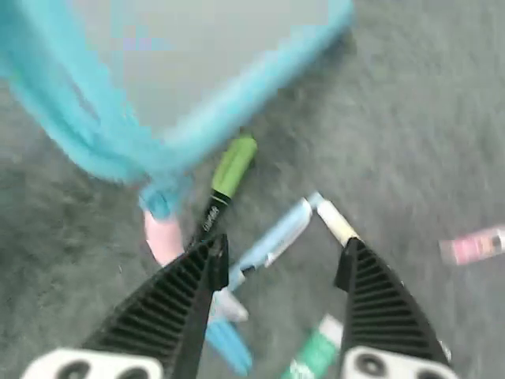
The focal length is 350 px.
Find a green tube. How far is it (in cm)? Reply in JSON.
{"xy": [316, 355], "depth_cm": 23.2}
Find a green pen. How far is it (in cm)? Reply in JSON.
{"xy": [235, 161], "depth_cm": 22.6}
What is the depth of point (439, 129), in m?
0.263
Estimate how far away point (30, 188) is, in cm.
21.1
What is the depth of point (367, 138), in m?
0.252
